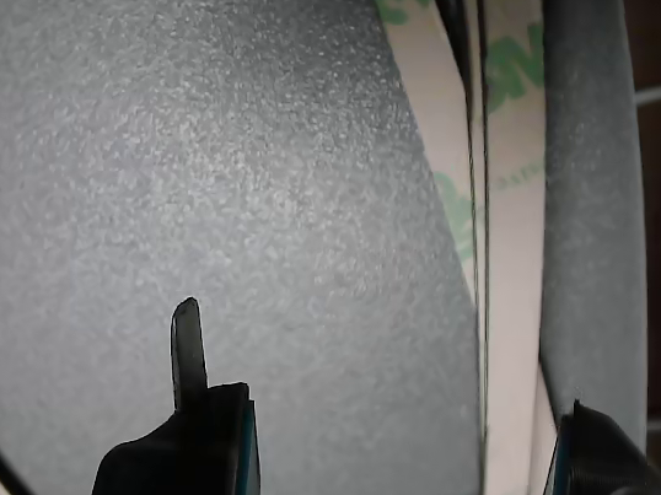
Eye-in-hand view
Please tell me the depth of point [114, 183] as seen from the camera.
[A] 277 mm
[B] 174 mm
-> B
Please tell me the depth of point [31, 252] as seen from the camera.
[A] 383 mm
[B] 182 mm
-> B
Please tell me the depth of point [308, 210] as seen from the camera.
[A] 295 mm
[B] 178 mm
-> B
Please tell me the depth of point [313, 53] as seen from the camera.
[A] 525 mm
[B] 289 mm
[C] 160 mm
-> C
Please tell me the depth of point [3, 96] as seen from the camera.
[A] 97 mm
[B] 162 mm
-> B
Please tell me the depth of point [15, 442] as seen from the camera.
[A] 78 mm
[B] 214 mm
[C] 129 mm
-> B
